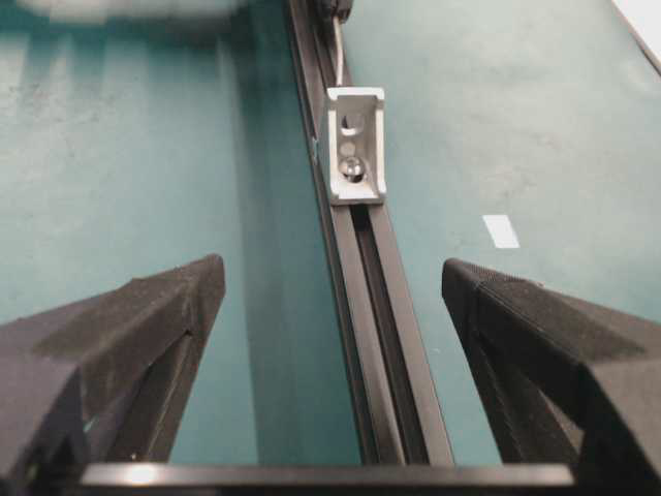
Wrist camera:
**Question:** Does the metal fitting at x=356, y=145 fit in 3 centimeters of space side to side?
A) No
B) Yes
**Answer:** B)

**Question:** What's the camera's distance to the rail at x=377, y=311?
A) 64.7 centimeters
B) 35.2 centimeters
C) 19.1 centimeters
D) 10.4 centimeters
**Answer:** C)

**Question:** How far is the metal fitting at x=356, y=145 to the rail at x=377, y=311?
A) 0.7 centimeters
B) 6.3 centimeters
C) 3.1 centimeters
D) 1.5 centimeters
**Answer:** B)

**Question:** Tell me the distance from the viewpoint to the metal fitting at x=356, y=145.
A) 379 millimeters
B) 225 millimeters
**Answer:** B)

